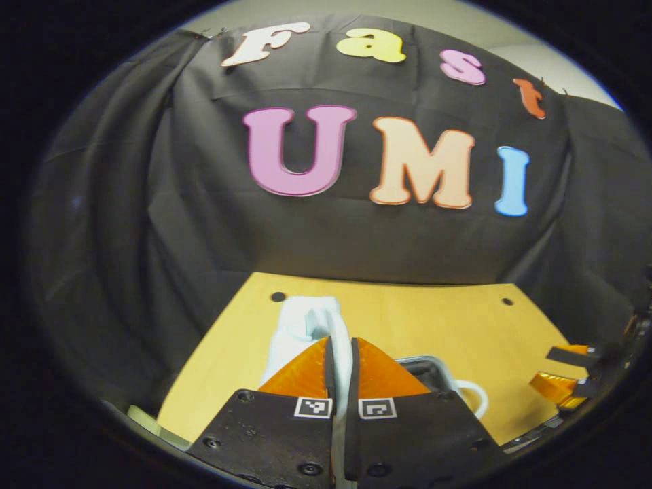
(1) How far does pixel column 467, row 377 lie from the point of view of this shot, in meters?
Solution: I'd say 0.325 m.
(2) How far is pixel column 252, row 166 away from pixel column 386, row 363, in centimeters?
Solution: They're about 65.8 cm apart.
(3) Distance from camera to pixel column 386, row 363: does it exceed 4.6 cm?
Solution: Yes
